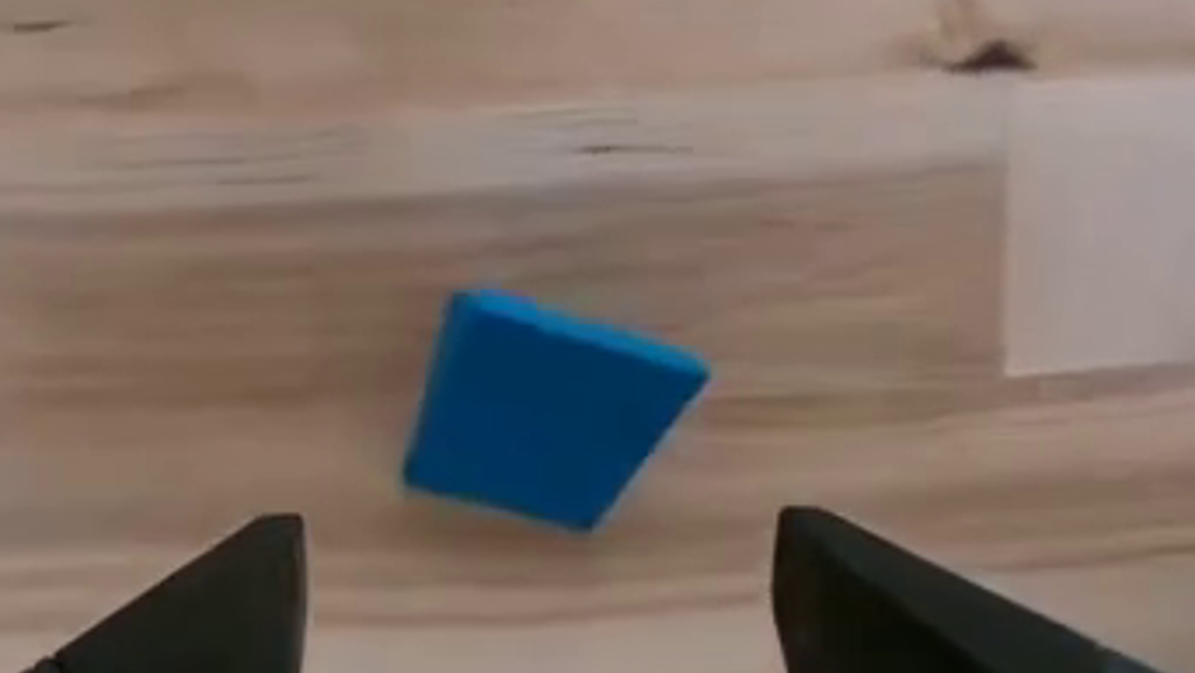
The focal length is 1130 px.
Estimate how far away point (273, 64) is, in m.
0.153
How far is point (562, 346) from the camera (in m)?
0.144
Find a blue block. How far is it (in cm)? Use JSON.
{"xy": [559, 395], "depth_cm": 14.9}
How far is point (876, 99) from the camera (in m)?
0.161
